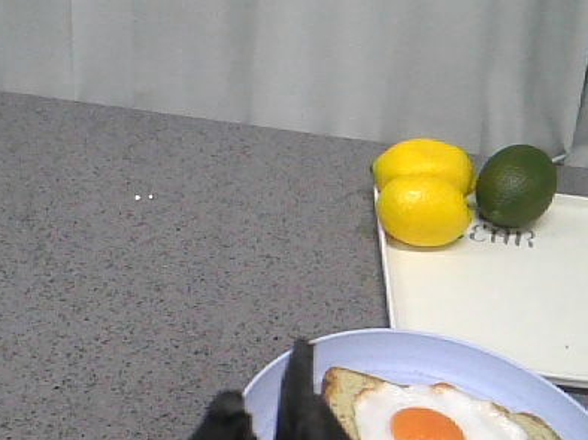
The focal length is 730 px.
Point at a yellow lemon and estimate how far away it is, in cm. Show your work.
Position in the image: (421, 209)
Opposite edges: (378, 211), (470, 211)
Apparent span = 470 - 378 = 92 px
Physical span ≈ 7.4 cm
Depth = focal length * physical span / apparent span = 730 * 7.4 / 92 = 58.7 cm
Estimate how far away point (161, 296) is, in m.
0.52
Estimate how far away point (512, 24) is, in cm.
71.0
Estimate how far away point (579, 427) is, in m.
0.43
